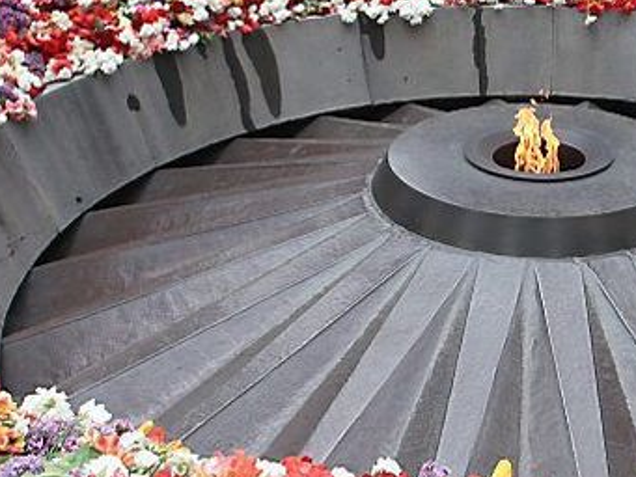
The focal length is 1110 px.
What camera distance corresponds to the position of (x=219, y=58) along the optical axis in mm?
8399

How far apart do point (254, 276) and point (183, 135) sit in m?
2.20

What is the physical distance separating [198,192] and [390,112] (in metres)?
1.94

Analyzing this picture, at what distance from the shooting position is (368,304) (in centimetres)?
601

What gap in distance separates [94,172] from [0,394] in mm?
3686

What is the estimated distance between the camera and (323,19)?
28.6ft

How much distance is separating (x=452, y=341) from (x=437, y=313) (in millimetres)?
246

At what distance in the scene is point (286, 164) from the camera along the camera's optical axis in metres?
7.82

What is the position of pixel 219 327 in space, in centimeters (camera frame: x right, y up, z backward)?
(-51, -48, -611)

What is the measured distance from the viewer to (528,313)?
18.8 feet

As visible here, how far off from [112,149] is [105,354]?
85.7 inches

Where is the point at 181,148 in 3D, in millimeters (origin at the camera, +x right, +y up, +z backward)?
(-938, 637, -8292)

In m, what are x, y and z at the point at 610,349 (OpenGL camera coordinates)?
(1.49, -0.56, -5.48)

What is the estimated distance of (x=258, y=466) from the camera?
12.0 ft

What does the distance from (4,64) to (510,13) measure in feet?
12.5

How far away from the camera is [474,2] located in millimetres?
8928

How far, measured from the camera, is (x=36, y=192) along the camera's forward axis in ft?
23.8

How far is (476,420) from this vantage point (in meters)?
5.21
